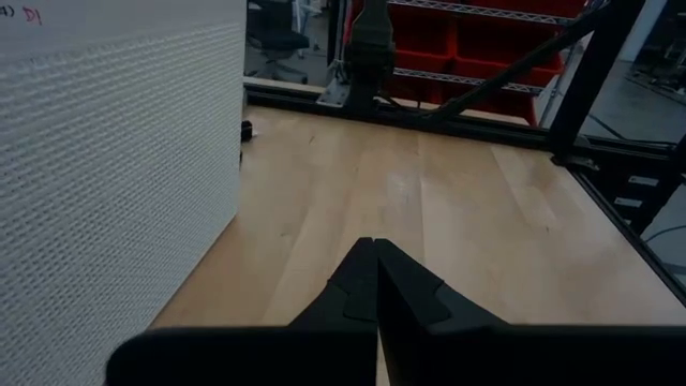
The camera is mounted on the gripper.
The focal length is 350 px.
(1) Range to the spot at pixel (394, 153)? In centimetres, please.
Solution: 56.7 cm
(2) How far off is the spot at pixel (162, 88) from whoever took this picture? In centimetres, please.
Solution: 20.2 cm
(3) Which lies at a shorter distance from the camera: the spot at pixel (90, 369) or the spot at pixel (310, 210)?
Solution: the spot at pixel (90, 369)
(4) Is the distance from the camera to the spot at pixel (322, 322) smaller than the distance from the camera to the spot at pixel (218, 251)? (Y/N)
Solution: Y
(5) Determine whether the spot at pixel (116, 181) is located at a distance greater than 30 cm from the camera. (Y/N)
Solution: N
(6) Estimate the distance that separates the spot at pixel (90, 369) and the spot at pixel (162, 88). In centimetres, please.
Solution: 16.8 cm
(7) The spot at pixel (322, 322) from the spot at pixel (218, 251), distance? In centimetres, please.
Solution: 29.7 cm
